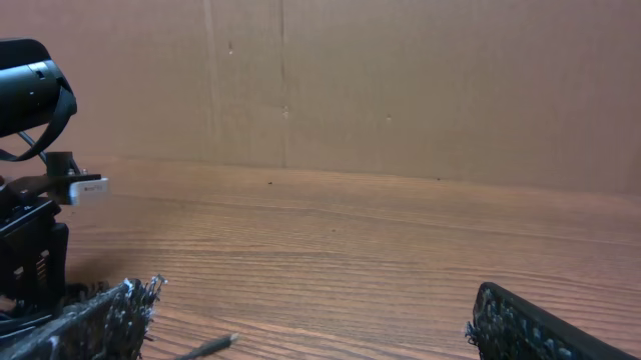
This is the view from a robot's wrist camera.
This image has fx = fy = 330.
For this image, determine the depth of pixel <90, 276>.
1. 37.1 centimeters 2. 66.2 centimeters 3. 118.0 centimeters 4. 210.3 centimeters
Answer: 1
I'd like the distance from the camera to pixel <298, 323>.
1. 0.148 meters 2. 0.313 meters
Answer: 2
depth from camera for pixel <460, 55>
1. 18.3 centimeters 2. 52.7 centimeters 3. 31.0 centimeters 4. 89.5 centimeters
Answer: 2
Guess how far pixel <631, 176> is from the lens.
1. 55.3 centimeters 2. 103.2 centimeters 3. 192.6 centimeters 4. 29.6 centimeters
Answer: 1
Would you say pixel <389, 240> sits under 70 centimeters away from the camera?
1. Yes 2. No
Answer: 1
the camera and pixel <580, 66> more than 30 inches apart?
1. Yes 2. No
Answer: 2
